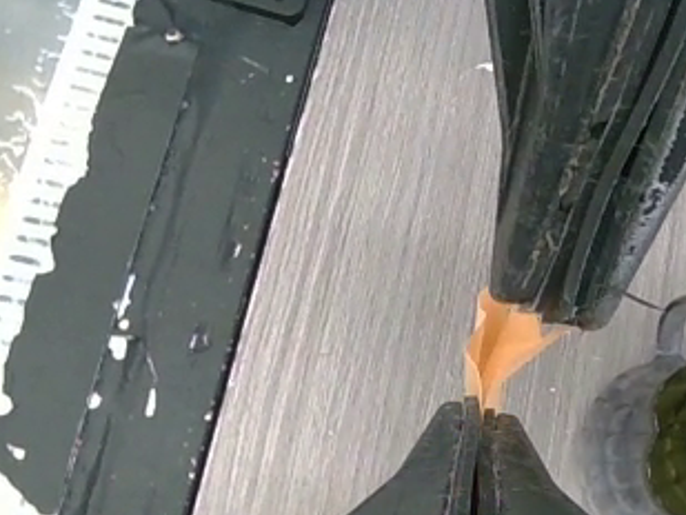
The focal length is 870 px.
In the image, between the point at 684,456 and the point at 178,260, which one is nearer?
the point at 684,456

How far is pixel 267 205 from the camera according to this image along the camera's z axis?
0.494 m

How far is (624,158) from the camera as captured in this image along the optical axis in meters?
0.123

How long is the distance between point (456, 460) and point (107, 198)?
15.95 inches

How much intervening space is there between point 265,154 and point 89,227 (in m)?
0.100

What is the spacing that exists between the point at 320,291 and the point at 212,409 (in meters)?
0.084

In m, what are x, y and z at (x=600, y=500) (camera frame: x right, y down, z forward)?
(0.140, 0.133, 0.454)

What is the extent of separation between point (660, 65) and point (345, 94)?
41.0 cm

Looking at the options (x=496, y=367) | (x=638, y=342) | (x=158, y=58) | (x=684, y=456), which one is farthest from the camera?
(x=158, y=58)

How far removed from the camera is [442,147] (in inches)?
20.03

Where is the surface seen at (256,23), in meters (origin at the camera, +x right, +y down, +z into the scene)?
(-0.047, -0.133, 0.524)

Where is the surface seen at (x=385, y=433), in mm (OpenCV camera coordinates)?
(23, 94, 462)

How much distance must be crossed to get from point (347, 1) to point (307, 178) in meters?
0.115

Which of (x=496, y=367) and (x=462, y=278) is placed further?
(x=462, y=278)

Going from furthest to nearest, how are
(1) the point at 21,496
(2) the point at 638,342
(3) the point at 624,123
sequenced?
1. (2) the point at 638,342
2. (1) the point at 21,496
3. (3) the point at 624,123

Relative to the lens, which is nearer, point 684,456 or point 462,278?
point 684,456

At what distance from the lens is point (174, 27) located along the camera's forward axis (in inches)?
20.43

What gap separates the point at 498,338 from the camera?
6.27 inches

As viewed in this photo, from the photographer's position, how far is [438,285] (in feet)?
1.594

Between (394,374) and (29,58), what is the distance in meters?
0.260

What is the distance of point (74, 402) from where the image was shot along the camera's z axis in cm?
46.0

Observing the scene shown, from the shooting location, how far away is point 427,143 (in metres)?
0.509

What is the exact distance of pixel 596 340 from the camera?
47.9cm
